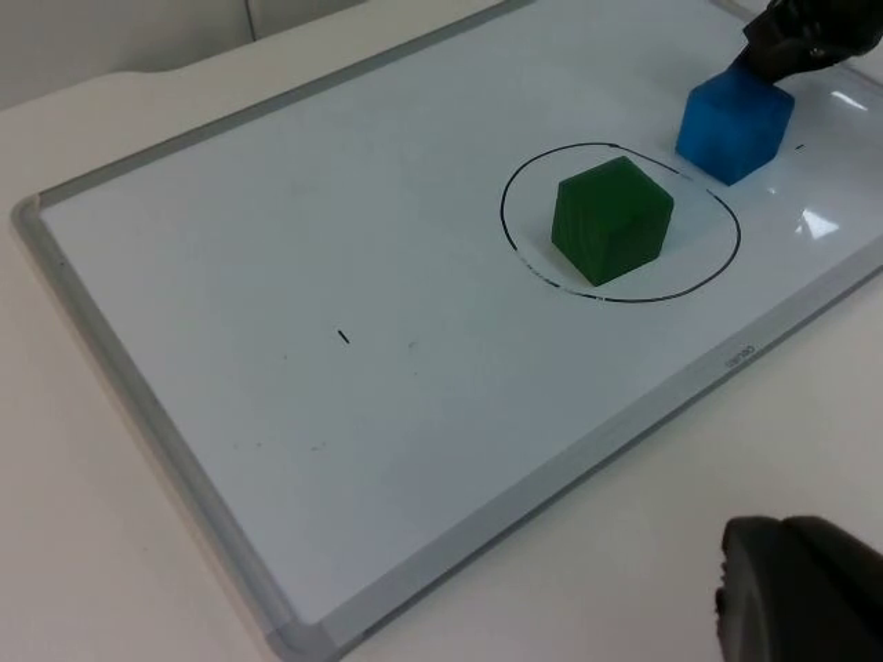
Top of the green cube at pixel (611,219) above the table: 2.2 inches
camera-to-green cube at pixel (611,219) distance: 19.1 inches
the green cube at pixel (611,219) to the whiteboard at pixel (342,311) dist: 6.6 inches
